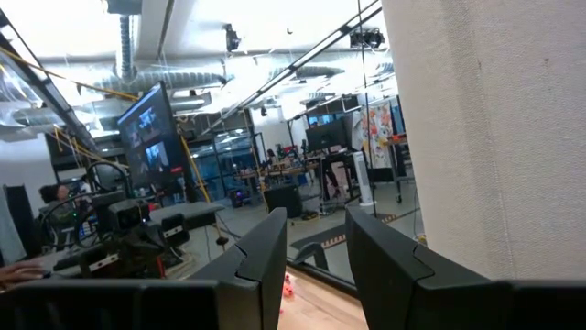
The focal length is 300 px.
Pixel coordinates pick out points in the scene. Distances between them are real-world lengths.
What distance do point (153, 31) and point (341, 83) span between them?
3121 mm

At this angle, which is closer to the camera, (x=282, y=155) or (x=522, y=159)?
(x=522, y=159)

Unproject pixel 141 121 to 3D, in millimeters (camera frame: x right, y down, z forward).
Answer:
(-689, -210, 1341)

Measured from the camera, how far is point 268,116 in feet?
17.813

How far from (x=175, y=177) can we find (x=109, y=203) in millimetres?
657

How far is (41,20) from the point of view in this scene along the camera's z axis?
3274 millimetres

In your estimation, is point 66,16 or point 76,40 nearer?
point 66,16

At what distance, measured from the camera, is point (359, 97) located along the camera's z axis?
5.379m

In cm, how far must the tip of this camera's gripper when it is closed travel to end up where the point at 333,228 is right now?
398.9

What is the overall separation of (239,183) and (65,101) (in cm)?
292.3

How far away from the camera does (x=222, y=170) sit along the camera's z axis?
216.23 inches

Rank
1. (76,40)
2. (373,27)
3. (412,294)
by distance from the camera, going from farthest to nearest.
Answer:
(373,27) > (76,40) > (412,294)

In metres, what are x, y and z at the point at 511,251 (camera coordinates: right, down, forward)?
(0.120, 0.046, 0.161)

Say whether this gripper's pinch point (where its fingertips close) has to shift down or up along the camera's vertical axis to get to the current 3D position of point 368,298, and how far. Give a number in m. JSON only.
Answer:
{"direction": "down", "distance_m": 0.019}

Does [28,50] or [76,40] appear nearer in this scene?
[28,50]

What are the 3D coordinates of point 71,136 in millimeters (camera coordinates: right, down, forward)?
(-3406, -485, 4518)

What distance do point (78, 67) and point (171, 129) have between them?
4.183 meters

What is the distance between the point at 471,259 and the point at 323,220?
4.380 metres

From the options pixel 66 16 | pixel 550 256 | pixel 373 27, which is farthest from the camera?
pixel 373 27

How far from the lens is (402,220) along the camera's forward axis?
3651 mm

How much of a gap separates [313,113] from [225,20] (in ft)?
7.185

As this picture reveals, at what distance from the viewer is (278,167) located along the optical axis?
17.714 feet

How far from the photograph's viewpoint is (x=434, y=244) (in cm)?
21.4

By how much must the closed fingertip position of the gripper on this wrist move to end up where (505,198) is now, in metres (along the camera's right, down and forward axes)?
(0.106, -0.002, 0.051)

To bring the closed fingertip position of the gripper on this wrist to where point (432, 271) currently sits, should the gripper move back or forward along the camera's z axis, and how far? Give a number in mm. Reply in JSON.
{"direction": "back", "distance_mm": 48}

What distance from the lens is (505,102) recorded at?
157 mm

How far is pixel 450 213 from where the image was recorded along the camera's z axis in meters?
0.187
